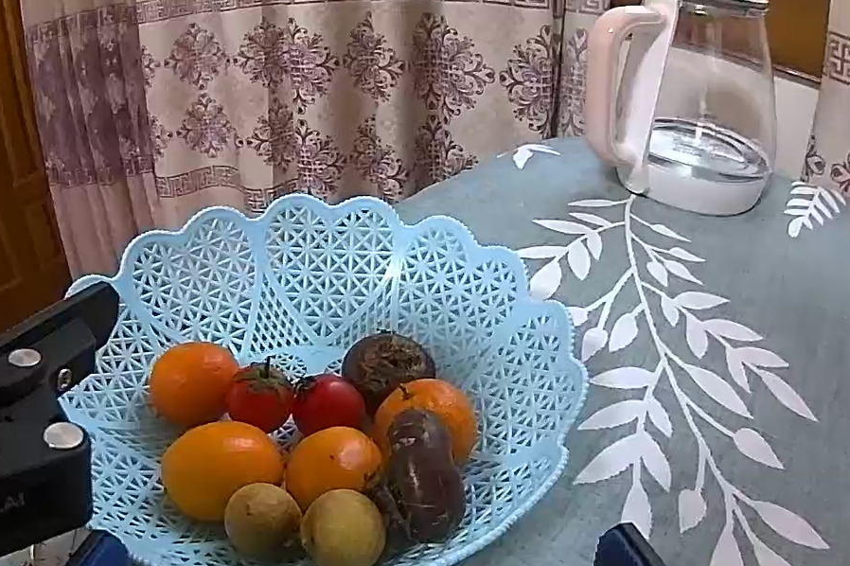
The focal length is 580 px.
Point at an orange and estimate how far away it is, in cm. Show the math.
Location: (222, 457)
Opposite edges: (171, 498), (266, 434)
Apparent size = √((266 - 171)² + (498 - 434)²) = 115 px
True size ≈ 4.1 cm
Depth = focal length × true size / apparent size = 580 × 4.1 / 115 = 20.7 cm
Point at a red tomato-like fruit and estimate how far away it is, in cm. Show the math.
Location: (259, 397)
Opposite edges: (231, 383), (292, 406)
Apparent size = √((292 - 231)² + (406 - 383)²) = 65 px
True size ≈ 2.5 cm
Depth = focal length × true size / apparent size = 580 × 2.5 / 65 = 22.3 cm
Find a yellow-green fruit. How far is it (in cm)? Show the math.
Location: (344, 534)
Opposite edges: (309, 555), (378, 509)
Apparent size = √((378 - 309)² + (555 - 509)²) = 83 px
True size ≈ 2.4 cm
Depth = focal length × true size / apparent size = 580 × 2.4 / 83 = 16.8 cm
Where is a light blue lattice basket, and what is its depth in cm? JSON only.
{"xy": [291, 286], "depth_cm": 29.8}
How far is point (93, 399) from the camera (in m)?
0.224
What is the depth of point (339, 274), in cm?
29.9
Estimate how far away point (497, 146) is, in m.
0.693
